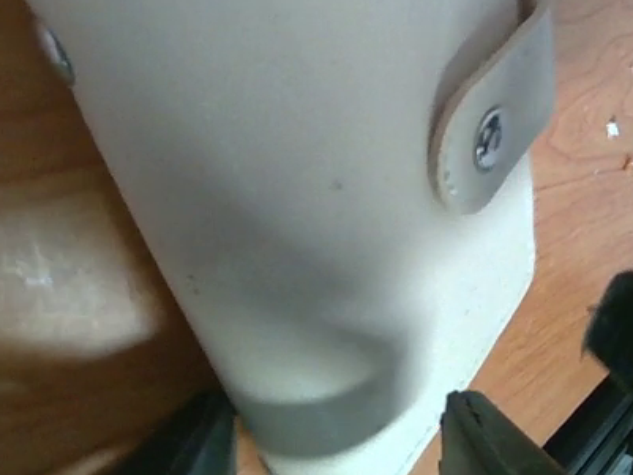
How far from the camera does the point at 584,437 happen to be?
302 millimetres

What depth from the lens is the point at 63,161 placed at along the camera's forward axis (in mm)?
68

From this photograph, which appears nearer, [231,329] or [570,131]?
[231,329]

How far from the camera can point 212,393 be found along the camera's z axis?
0.09 metres

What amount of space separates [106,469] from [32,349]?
0.02 meters

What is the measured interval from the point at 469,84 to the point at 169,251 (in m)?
0.05

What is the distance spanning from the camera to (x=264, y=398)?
8.8cm

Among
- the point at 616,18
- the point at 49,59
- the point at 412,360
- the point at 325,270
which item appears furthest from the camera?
the point at 616,18

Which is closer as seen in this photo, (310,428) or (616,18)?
(310,428)

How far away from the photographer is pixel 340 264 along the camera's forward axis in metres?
0.08

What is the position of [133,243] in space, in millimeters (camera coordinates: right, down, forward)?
(-23, 1, 78)

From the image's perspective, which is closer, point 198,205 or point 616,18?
point 198,205

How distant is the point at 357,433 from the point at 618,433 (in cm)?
29.6

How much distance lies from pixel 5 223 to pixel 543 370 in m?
0.19

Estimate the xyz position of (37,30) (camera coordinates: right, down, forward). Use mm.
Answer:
(-28, -21, 61)

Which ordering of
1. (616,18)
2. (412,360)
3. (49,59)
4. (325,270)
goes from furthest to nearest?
(616,18)
(412,360)
(325,270)
(49,59)

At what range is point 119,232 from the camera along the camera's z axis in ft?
0.25

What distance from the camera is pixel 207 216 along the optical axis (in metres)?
0.07

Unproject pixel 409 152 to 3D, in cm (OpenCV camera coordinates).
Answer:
(1.3, -1.2, 8.8)

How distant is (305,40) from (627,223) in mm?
203

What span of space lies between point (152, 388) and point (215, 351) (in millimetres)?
13

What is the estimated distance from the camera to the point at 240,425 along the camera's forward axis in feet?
0.34

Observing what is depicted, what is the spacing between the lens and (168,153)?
64 millimetres
